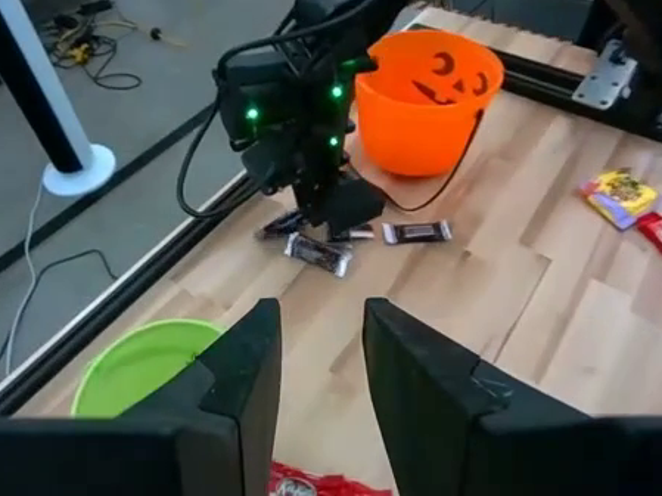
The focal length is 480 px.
In the wrist camera frame, the gripper points at the lime green bucket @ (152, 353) by going down.
From where the picture was taken, the lime green bucket is about 43cm away.
Laterally, the lime green bucket lies away from the gripper tips by 13cm left.
